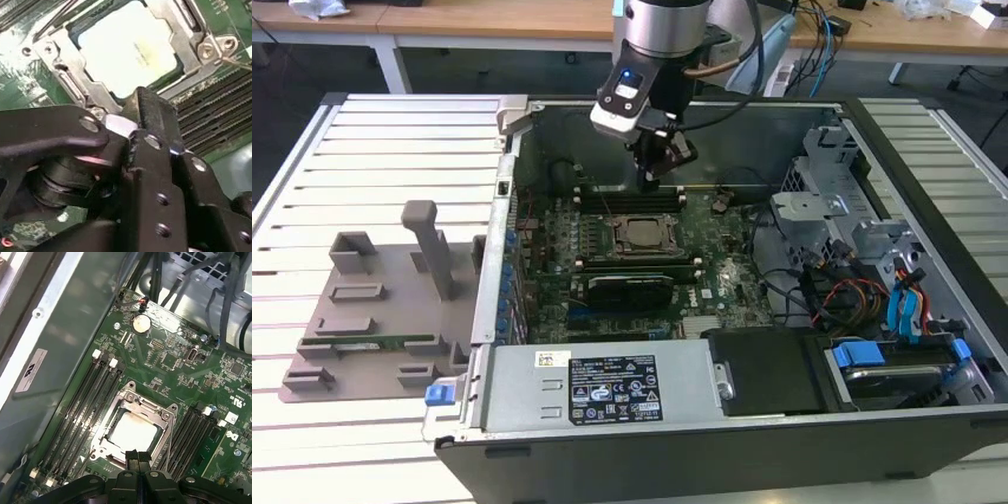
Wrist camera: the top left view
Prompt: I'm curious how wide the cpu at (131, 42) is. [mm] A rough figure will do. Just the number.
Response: 49

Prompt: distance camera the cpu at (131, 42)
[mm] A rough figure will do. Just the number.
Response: 223

